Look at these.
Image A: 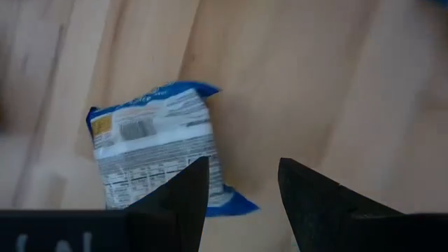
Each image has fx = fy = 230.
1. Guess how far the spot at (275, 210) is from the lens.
18.1 centimetres
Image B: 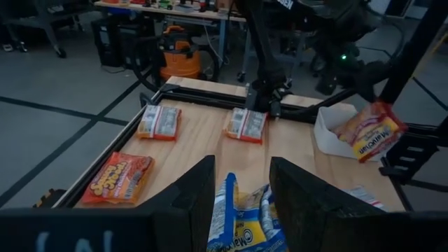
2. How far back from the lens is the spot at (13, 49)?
311.8 centimetres
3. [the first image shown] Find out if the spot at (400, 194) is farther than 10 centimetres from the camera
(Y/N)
Y
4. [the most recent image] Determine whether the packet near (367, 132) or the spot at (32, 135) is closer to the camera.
the packet near (367, 132)
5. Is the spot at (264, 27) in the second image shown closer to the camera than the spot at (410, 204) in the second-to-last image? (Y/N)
N
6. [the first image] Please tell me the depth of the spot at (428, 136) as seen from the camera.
15.6 centimetres
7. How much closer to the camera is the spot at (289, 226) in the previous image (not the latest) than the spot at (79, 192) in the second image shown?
29.7 centimetres
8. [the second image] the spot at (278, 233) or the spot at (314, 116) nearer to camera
the spot at (278, 233)
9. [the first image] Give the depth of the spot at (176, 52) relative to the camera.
19.5 centimetres
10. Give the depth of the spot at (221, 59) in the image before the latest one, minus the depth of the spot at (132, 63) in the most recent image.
-250.8 centimetres
